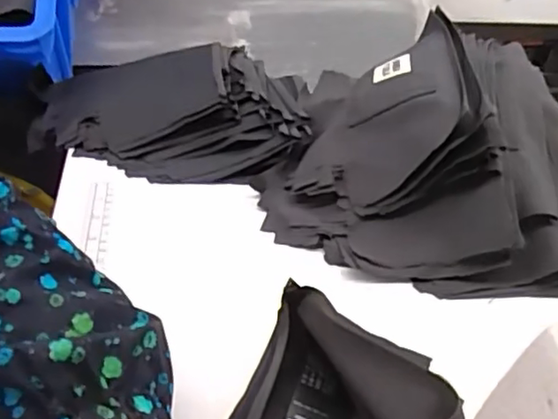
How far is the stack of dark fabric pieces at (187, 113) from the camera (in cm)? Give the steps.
Opposite edges: (30, 127), (311, 127)
Physical size ≈ 28.6 cm
Size in the image = 311 − 30 = 281 px
Focal length ≈ 610 px
Depth = focal length × physical size / size in the image = 610 × 28.6 / 281 = 62.1 cm
